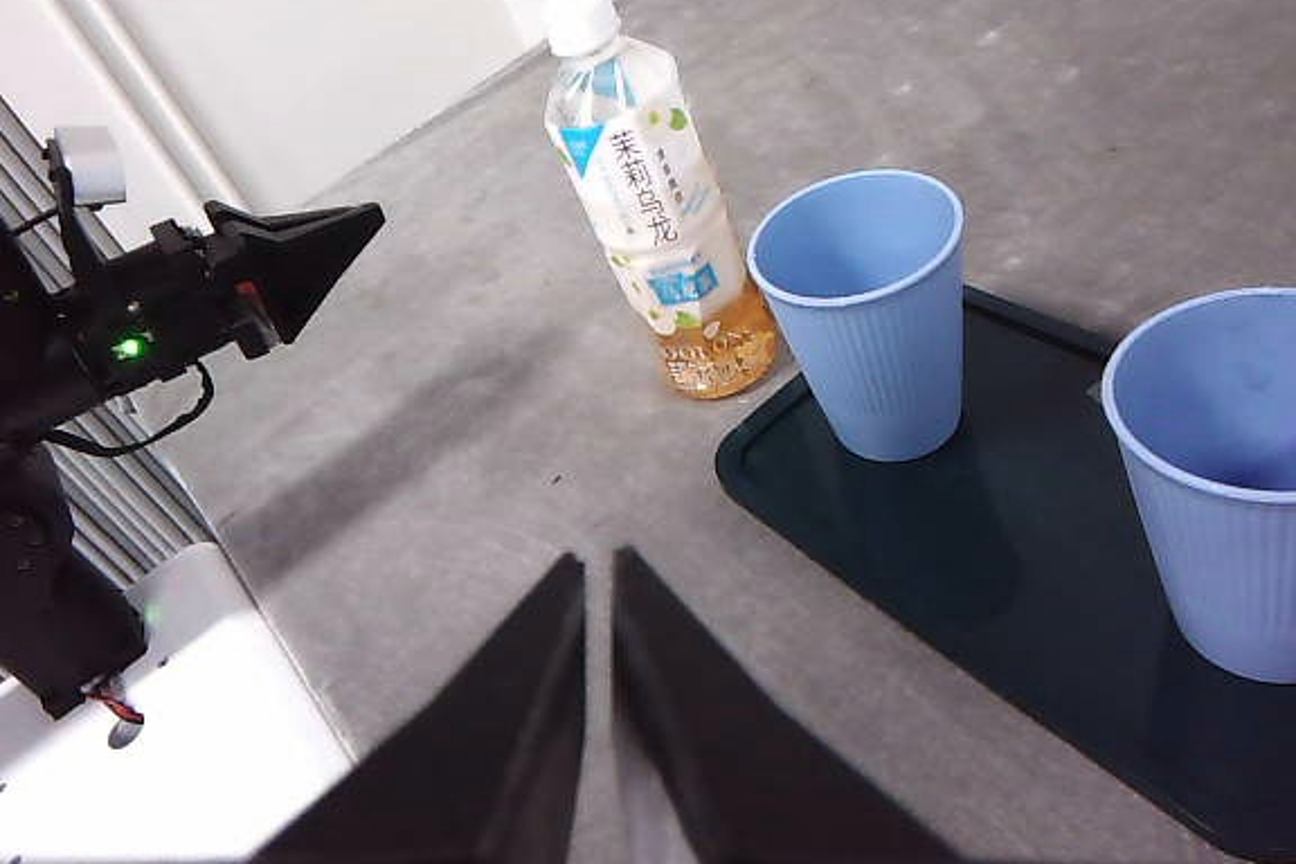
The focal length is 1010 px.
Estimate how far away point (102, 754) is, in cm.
48.6
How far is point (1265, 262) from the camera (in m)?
0.452
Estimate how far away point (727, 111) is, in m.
0.727
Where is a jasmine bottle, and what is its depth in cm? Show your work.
Location: (658, 230)
Opposite edges: (588, 216), (712, 169)
Size in the image = √((712 − 588)² + (216 − 169)²) = 133 px
Actual size ≈ 5.7 cm
Depth = focal length × actual size / size in the image = 1010 × 5.7 / 133 = 43.3 cm
